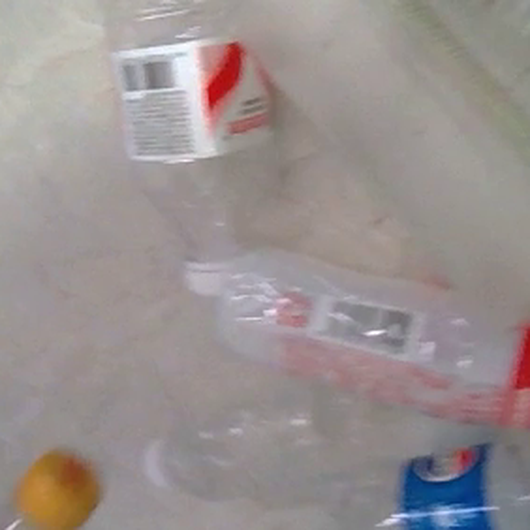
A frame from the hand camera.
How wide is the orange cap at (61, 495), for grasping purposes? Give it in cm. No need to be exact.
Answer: 3
